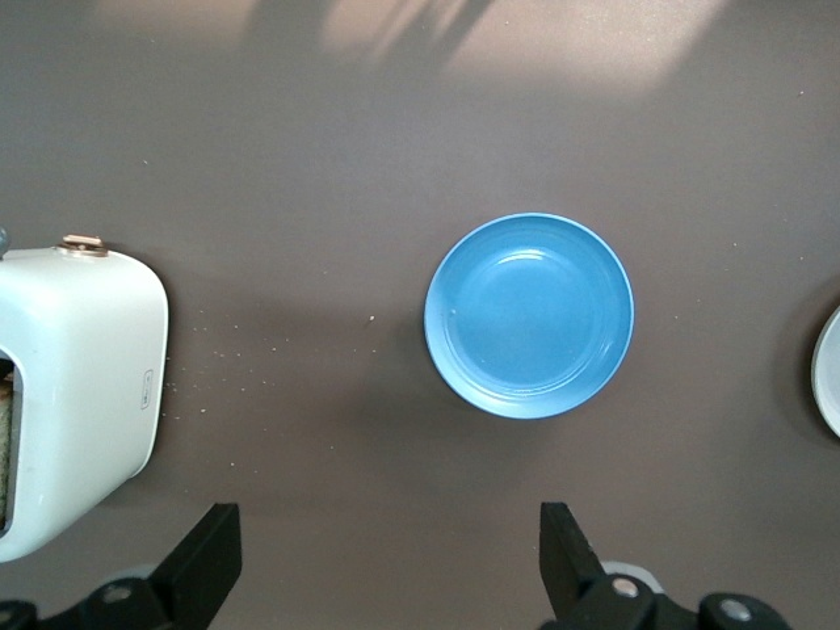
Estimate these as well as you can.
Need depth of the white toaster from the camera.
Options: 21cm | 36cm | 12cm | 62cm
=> 36cm
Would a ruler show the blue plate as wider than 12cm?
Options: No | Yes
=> Yes
